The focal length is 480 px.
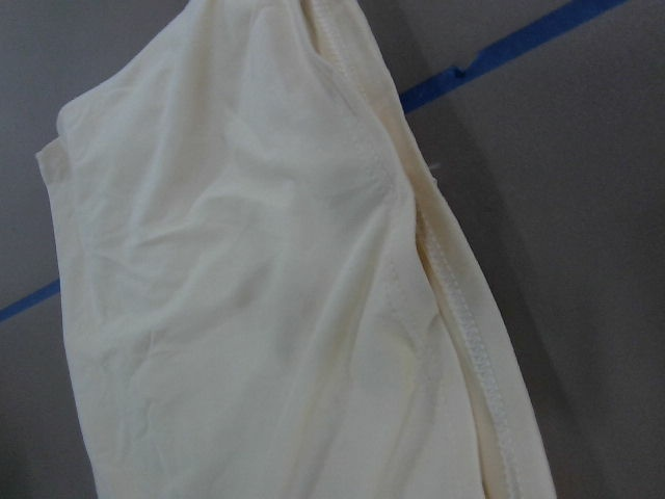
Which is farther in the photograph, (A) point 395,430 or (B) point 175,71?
(B) point 175,71

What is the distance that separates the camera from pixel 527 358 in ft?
0.641

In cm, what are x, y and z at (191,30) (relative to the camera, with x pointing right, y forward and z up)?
(-8.2, 27.8, 12.6)

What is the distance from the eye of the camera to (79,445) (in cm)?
36.7

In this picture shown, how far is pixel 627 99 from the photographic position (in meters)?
0.175

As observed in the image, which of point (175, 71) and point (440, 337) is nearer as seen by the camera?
point (440, 337)

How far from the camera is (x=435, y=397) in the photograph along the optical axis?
0.211 metres

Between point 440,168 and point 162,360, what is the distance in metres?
0.198

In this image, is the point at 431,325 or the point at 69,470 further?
the point at 69,470

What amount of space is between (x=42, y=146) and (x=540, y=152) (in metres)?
0.376

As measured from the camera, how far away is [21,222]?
0.406 metres

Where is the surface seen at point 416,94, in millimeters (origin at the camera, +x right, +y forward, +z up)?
(38, 220, 70)

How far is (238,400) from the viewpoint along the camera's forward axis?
0.860 feet

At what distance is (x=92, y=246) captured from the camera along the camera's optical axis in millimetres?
326

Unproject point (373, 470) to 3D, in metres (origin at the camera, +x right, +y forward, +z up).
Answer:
(0.018, 0.218, -0.101)

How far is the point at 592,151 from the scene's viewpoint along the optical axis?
7.14 inches

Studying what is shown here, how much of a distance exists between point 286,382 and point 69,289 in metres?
0.203

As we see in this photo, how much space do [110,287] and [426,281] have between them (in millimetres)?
223

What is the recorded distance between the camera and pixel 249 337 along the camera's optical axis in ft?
0.847

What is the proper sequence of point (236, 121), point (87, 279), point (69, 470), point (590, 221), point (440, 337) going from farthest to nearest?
point (69, 470)
point (87, 279)
point (236, 121)
point (440, 337)
point (590, 221)

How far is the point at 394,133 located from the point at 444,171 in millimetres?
28

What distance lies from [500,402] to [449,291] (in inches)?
1.96

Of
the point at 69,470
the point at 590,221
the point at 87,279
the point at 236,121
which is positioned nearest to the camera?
the point at 590,221
